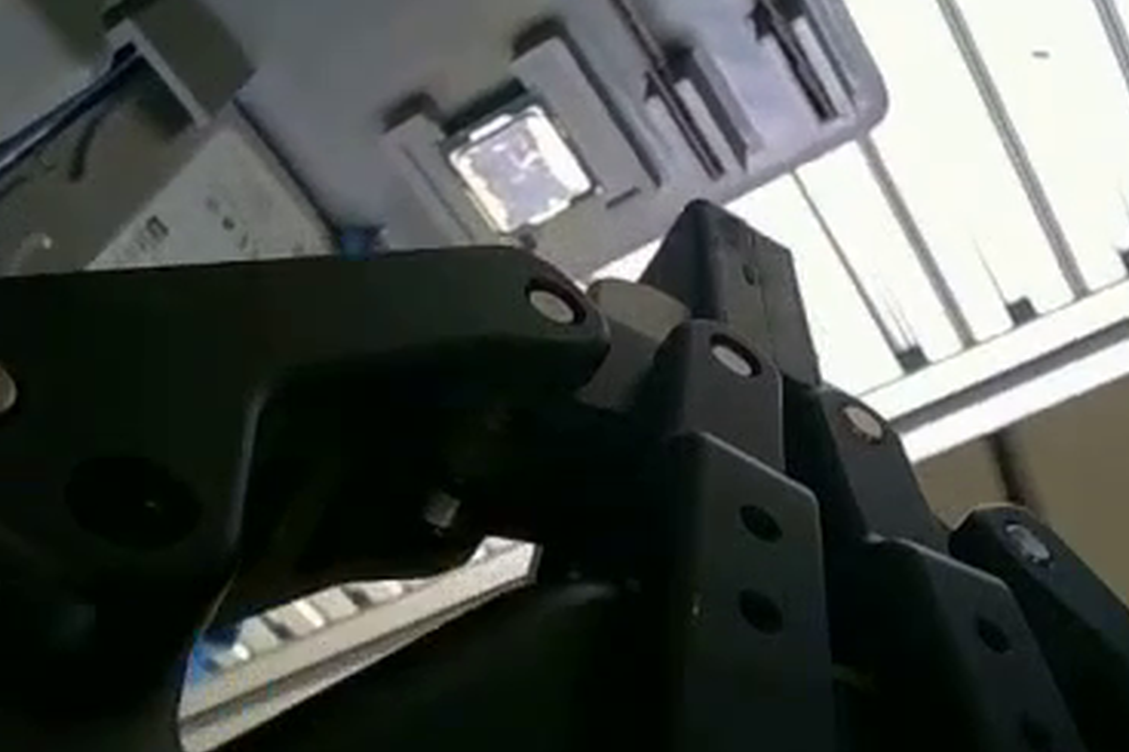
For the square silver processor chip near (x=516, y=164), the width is 3 centimeters.
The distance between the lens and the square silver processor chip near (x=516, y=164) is 36 centimeters.
